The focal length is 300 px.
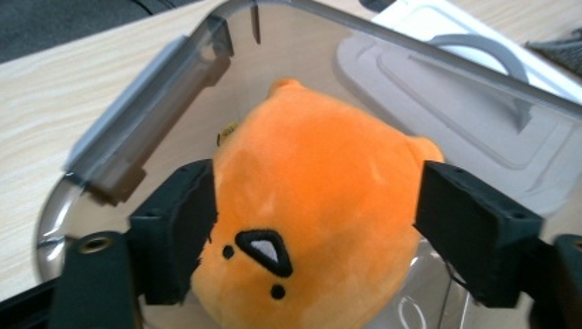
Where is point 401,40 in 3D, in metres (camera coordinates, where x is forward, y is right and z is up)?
(0.143, 0.053, 0.060)

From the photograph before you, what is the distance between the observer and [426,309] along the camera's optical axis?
215 millimetres

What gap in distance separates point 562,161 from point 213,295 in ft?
1.04

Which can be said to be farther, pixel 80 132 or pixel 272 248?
pixel 80 132

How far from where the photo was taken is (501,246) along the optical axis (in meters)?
0.07

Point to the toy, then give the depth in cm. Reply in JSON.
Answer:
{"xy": [316, 221], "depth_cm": 13.2}

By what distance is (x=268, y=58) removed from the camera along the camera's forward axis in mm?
177

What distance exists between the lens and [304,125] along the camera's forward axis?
0.15m

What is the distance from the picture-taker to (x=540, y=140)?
278 mm

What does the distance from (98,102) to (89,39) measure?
0.265ft

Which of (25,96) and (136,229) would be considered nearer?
(136,229)

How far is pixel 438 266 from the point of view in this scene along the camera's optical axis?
22.7cm

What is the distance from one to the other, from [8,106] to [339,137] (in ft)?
0.98

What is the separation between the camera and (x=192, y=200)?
0.08 metres

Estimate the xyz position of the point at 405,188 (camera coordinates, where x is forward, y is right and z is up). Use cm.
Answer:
(14.3, 5.5, -1.1)

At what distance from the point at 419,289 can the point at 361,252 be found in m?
0.12

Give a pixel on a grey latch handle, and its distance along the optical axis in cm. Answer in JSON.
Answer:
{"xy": [147, 113], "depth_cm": 12.4}

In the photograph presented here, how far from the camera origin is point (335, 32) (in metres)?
0.16

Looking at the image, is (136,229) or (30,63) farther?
(30,63)
